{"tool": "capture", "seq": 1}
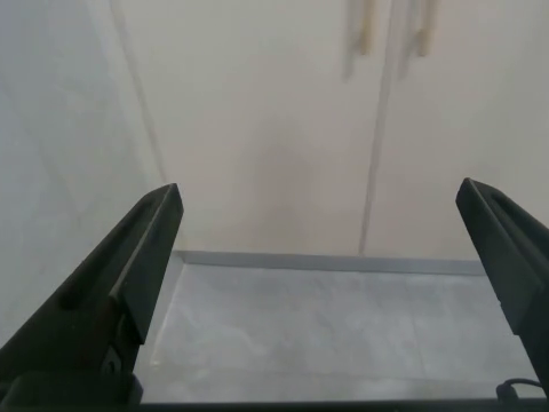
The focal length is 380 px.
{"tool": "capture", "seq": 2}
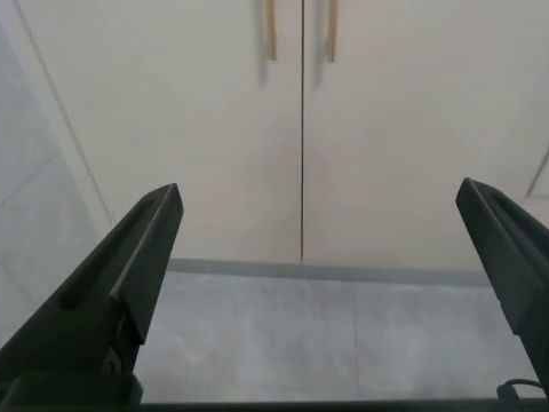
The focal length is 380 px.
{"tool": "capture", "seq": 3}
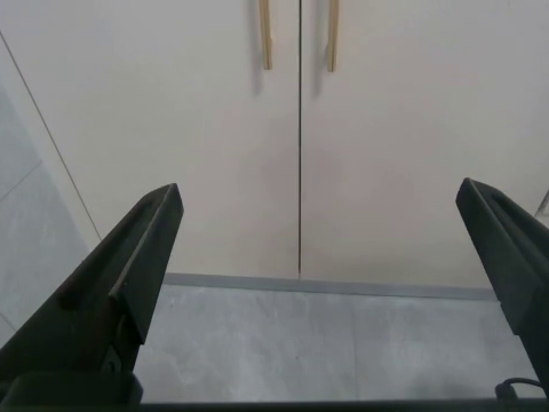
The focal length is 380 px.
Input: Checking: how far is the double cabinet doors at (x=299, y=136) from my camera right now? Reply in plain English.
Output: The double cabinet doors at (x=299, y=136) is at a depth of 544 mm.
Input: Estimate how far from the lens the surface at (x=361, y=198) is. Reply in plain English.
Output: The camera sees the surface at (x=361, y=198) at a depth of 605 mm.
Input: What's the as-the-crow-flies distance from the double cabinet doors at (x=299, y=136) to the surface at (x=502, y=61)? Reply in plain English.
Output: Measured in 3D, the distance from the double cabinet doors at (x=299, y=136) to the surface at (x=502, y=61) is 276 mm.
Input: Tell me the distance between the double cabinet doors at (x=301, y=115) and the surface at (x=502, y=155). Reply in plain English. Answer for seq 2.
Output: The surface at (x=502, y=155) lies at a distance from the double cabinet doors at (x=301, y=115) of about 331 mm.
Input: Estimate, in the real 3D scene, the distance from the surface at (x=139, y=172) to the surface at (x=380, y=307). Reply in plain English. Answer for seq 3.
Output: Taking depth into account, the surface at (x=139, y=172) and the surface at (x=380, y=307) are 568 mm apart.
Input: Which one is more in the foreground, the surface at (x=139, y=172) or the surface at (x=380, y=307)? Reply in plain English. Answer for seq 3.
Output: From the camera's viewpoint, the closer of the surface at (x=139, y=172) and the surface at (x=380, y=307) is the surface at (x=139, y=172).
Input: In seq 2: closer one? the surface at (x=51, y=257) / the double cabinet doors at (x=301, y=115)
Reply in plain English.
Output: Comparing how far the surface at (x=51, y=257) and the double cabinet doors at (x=301, y=115) are from the camera, the nearer is the double cabinet doors at (x=301, y=115).
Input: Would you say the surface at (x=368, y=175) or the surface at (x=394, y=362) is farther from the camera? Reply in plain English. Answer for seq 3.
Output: Ranking the surface at (x=368, y=175) and the surface at (x=394, y=362) by depth, the farther comes out as the surface at (x=394, y=362).
